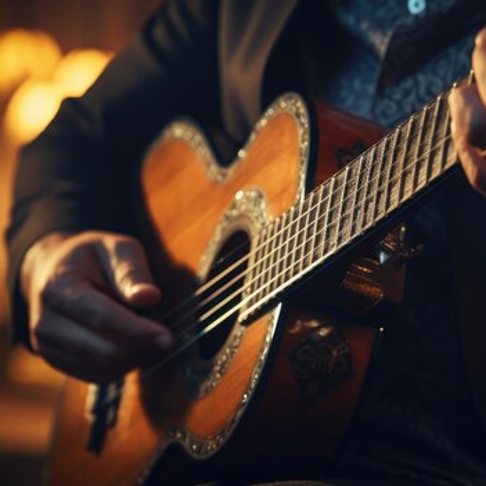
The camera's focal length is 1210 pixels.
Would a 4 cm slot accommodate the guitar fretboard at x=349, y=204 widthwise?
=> no
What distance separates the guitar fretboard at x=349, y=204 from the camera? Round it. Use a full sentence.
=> In camera coordinates, the guitar fretboard at x=349, y=204 has a depth of 1.12 m.
